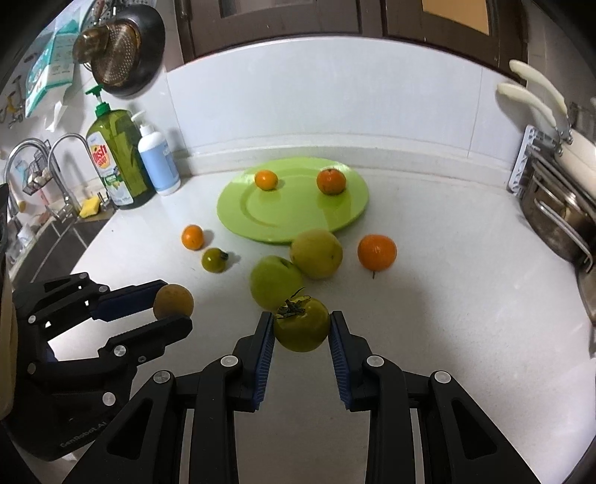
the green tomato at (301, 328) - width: 2.7 centimeters
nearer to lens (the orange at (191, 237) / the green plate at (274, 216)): the orange
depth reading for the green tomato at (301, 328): 10.3 centimeters
